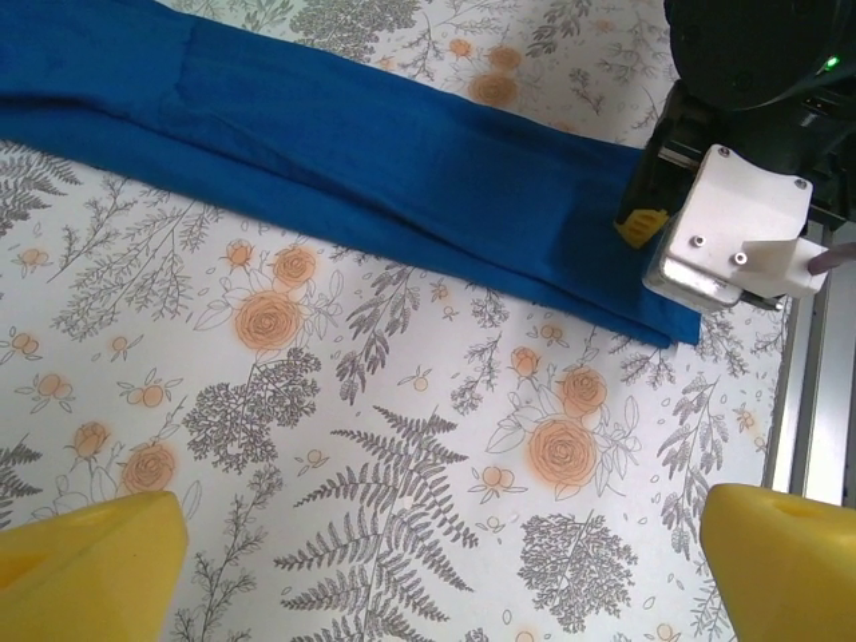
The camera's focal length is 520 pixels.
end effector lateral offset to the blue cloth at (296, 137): 0.10 m to the left
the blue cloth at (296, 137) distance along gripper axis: 0.33 m
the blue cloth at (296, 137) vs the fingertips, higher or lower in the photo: higher
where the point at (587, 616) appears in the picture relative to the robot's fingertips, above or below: below
